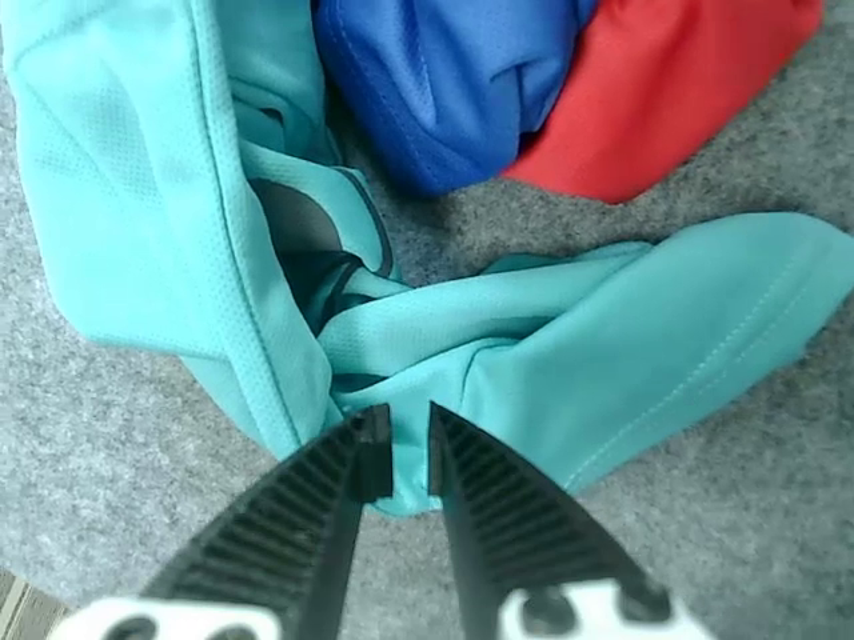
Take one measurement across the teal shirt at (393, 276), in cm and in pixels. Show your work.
Physical size ≈ 19.9 cm
Opposite edges: (17, 114), (710, 413)
Size in pixels = √((710 − 17)² + (413 − 114)²) = 755 px
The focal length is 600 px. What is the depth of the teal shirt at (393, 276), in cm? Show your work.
Distance from the camera = focal length × physical size ÷ size in pixels = 600 × 19.9 ÷ 755 = 15.8 cm
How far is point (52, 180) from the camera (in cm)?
15.4
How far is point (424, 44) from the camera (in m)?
0.142
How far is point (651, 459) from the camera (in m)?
0.188
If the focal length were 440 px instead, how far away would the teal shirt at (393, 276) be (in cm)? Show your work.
Distance from the camera = focal length × physical size ÷ size in pixels = 440 × 19.9 ÷ 755 = 11.6 cm
